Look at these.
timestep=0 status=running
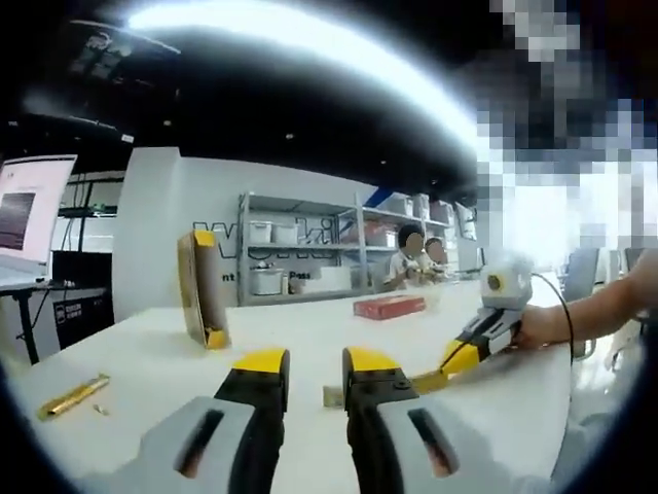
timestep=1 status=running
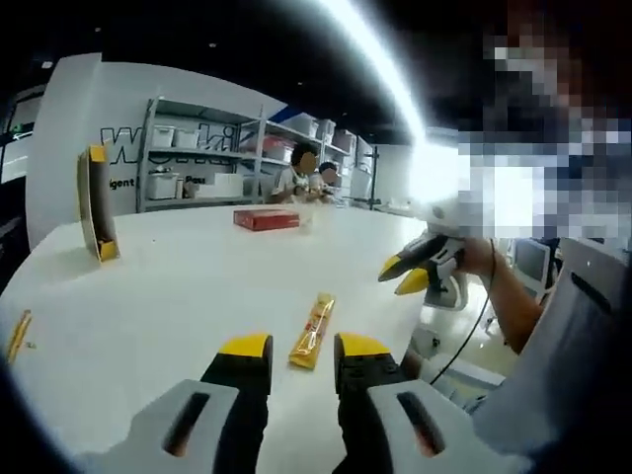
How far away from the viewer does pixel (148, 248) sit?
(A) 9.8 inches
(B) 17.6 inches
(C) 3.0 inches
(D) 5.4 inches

(B) 17.6 inches

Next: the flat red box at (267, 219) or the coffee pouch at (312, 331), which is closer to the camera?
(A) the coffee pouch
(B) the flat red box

(A) the coffee pouch

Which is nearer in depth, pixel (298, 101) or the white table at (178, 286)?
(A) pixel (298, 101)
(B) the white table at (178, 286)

(B) the white table at (178, 286)

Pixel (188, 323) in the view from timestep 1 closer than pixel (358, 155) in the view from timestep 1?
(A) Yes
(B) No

(A) Yes

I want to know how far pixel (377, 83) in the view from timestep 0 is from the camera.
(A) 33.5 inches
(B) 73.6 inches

(B) 73.6 inches

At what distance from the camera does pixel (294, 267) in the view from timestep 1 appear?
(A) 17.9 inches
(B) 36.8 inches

(A) 17.9 inches

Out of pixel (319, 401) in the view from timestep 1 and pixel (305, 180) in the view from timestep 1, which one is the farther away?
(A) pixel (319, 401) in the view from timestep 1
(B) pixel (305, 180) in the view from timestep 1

(B) pixel (305, 180) in the view from timestep 1

